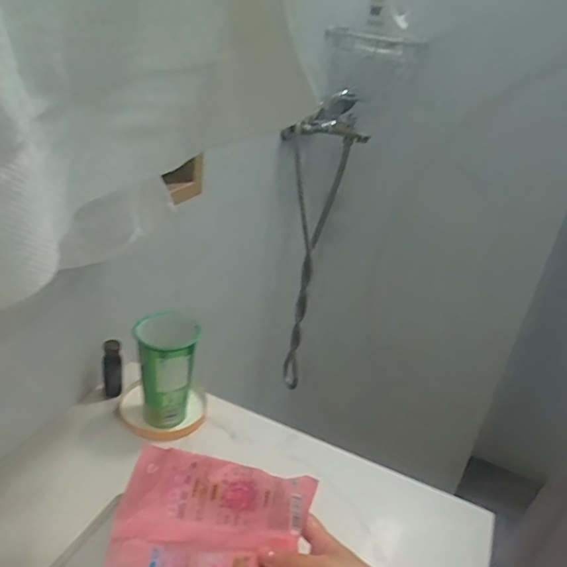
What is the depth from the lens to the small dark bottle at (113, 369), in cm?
73.7
